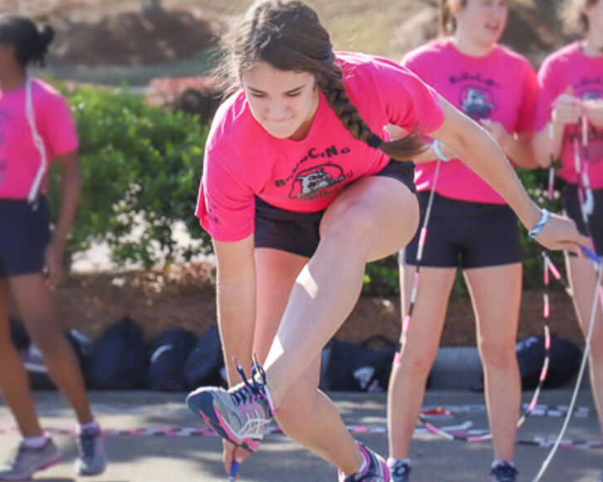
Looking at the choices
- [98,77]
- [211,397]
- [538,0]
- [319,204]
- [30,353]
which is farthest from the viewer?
[98,77]

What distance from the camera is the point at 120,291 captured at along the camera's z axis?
30.9ft

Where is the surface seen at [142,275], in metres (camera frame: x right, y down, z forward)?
(-1.05, 0.23, 9.21)

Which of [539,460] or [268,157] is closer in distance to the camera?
[268,157]

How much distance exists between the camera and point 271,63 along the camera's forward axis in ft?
11.2

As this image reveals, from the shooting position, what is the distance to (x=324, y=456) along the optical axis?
12.9 feet

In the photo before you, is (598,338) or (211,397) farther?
(598,338)

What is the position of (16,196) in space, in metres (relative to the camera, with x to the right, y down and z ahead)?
(-1.37, -0.21, 6.73)

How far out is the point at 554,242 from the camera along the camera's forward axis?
3858 millimetres

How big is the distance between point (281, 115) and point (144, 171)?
19.0 feet

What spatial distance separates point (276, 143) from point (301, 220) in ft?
1.35

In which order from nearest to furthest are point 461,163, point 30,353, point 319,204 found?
1. point 319,204
2. point 461,163
3. point 30,353

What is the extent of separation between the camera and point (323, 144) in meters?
3.67

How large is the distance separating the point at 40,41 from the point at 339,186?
11.4 feet

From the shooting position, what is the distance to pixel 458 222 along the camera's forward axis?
15.6 ft

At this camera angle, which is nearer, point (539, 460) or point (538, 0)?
point (539, 460)

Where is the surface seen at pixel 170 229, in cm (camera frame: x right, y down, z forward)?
(-82, -7, 876)

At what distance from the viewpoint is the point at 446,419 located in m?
6.25

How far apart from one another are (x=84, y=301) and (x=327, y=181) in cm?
597

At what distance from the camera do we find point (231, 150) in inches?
144

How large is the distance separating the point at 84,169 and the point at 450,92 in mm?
4456

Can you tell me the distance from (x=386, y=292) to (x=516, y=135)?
3541 mm

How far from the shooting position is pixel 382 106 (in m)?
3.67
